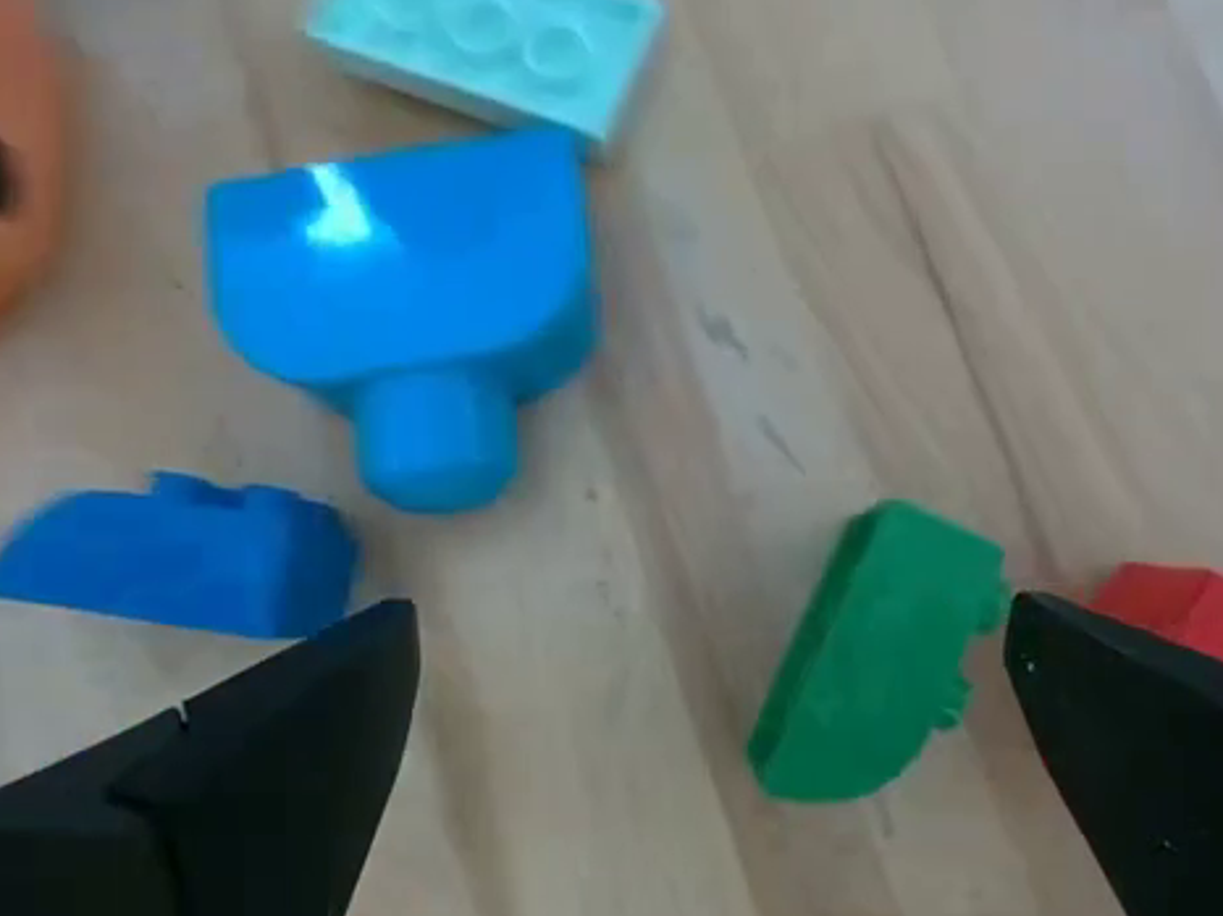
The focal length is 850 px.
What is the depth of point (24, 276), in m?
0.164
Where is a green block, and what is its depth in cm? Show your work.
Pixel: (912, 594)
Endpoints: (820, 799), (947, 523)
Size in pixels = sqrt((947 - 820)^2 + (799 - 523)^2) = 304 px
Physical size: about 4.4 cm
Depth = focal length * physical size / size in pixels = 850 * 4.4 / 304 = 12.3 cm
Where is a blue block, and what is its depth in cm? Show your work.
Pixel: (192, 555)
Endpoints: (162, 623), (185, 475)
Size in pixels = sqrt((185 - 162)^2 + (623 - 475)^2) = 150 px
Physical size: about 2.3 cm
Depth = focal length * physical size / size in pixels = 850 * 2.3 / 150 = 13.0 cm
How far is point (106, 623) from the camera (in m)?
0.161
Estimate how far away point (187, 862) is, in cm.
6.2
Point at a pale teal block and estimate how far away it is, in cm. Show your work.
Pixel: (520, 59)
Endpoints: (358, 73), (639, 73)
Size in pixels = 639 - 358 = 281 px
Physical size: about 5.6 cm
Depth = focal length * physical size / size in pixels = 850 * 5.6 / 281 = 16.9 cm
